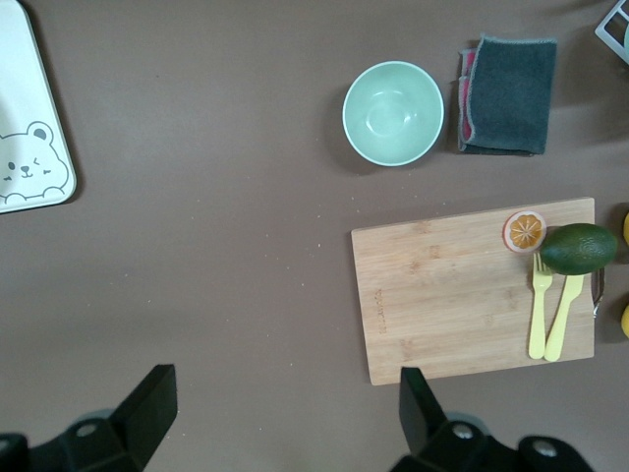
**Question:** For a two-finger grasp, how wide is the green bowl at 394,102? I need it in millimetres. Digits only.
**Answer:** 118

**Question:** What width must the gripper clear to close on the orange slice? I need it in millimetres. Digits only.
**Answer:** 57

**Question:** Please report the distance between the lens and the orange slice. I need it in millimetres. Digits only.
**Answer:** 510

